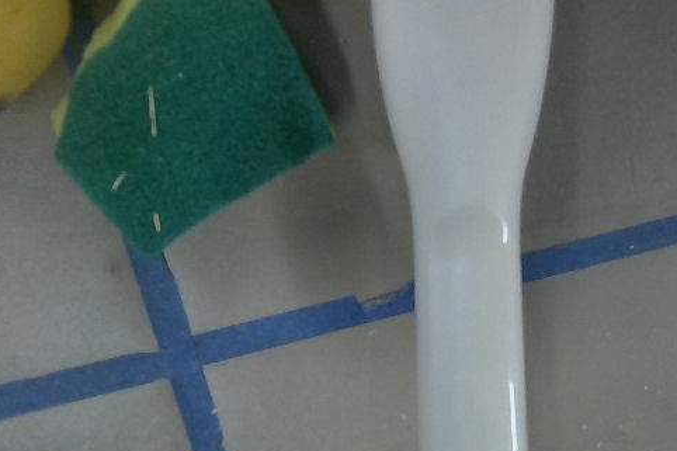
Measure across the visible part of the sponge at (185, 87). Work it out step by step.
Actual size ≈ 6.6 cm
Edge pixels: (63, 165), (281, 26)
Size in pixels = √((281 − 63)² + (165 − 26)²) = 259 px
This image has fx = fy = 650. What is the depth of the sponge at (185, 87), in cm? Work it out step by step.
Depth = focal length × actual size ÷ size in pixels = 650 × 6.6 ÷ 259 = 16.6 cm
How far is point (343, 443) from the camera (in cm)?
21.4
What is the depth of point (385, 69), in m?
0.140
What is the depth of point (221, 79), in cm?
16.3
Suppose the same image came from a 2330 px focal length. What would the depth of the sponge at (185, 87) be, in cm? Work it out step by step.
Depth = focal length × actual size ÷ size in pixels = 2330 × 6.6 ÷ 259 = 59.4 cm
